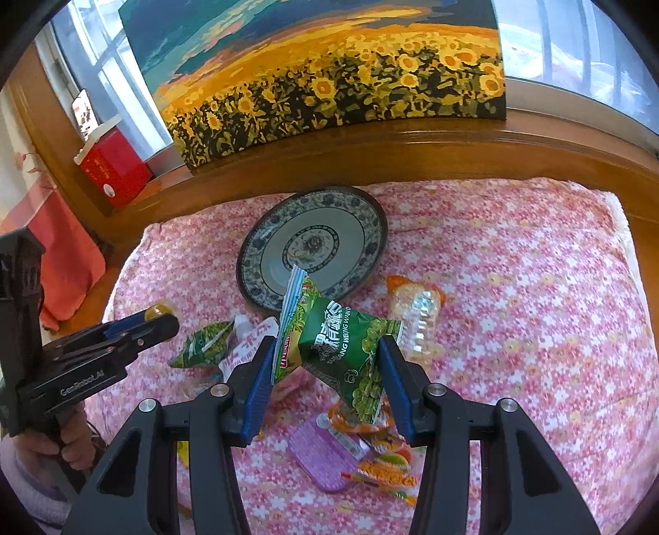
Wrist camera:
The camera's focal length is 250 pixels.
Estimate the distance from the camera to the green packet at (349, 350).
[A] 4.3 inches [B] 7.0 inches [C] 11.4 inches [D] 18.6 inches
A

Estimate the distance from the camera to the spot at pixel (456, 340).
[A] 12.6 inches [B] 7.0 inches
B

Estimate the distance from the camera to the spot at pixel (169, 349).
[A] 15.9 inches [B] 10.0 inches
B

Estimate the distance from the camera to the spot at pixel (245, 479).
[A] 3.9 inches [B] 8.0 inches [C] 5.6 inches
C

